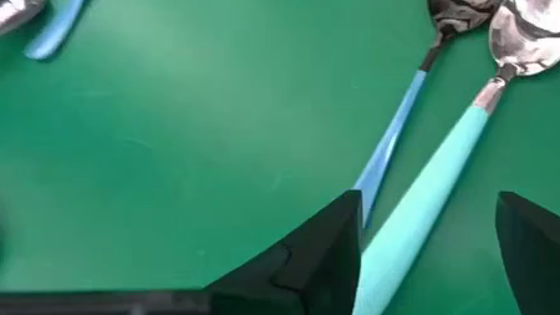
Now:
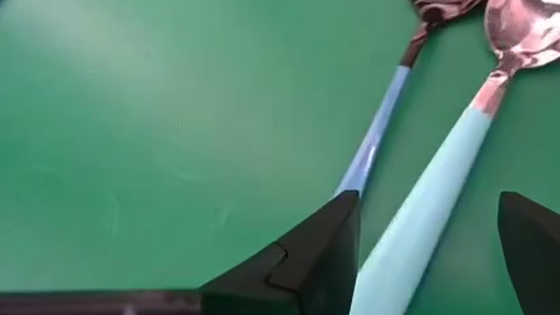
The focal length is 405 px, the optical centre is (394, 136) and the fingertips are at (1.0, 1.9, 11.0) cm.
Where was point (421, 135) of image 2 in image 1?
[433, 124]
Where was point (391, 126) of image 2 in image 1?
[410, 119]
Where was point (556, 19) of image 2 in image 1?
[543, 41]
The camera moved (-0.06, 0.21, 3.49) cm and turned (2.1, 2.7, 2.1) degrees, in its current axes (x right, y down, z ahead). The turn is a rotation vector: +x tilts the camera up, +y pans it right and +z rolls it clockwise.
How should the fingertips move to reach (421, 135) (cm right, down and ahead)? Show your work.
In image 1: (433, 124)
Lens distortion: small
Without the rotation = (433, 124) rotated by (-2.1, -2.7, -2.1) degrees = (414, 138)
Parallax in x = 414 − 421 = -7 px, too small to triangulate
Depth by eye ≈ 14.3 cm
Right of the camera = (x − centre x) × depth ÷ focal length = (421 − 394) × 14.3 ÷ 405 = 1.0 cm
Down from the camera = (y − centre y) × depth ÷ focal length = (135 − 136) × 14.3 ÷ 405 = 0.0 cm
From the fingertips = (right, down, depth) − fingertips = (1.0, 0.0, 14.3) − (1.0, 1.9, 11.0) = (0.0, -1.9, 3.3) cm
If I closed now, would that point be between the fingertips? no
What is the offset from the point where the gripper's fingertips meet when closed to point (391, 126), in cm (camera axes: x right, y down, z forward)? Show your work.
In image 1: (410, 119)
Lens distortion: small
Without the rotation = (410, 119) rotated by (-2.1, -2.7, -2.1) degrees = (391, 134)
Parallax in y = 134 − 126 = 8 px, too small to triangulate
Depth by eye ≈ 14.7 cm
Right of the camera = (x − centre x) × depth ÷ focal length = (391 − 394) × 14.7 ÷ 405 = -0.1 cm
Down from the camera = (y − centre y) × depth ÷ focal length = (126 − 136) × 14.7 ÷ 405 = -0.4 cm
From the fingertips = (right, down, depth) − fingertips = (-0.1, -0.4, 14.7) − (1.0, 1.9, 11.0) = (-1.1, -2.3, 3.7) cm
If I closed now, would that point be between the fingertips? no
